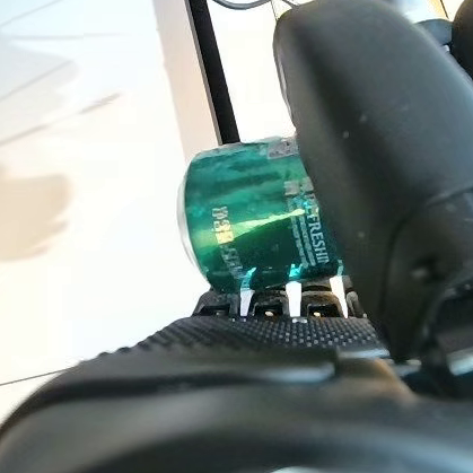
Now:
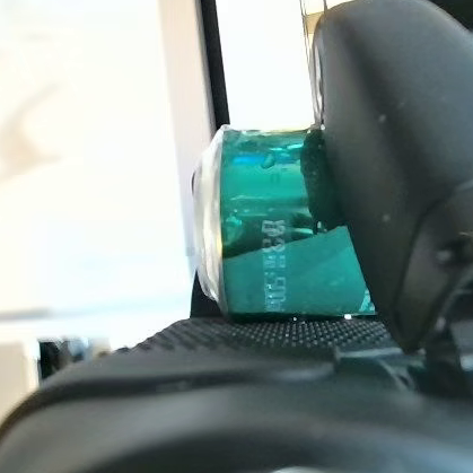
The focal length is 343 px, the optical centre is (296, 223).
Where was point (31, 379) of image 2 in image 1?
out of view
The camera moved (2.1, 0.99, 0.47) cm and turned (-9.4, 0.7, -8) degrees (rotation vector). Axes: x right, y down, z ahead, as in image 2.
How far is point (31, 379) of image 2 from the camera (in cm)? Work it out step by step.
In image 1: out of view, so can't triangulate
Estimated depth ≈ 37.0 cm
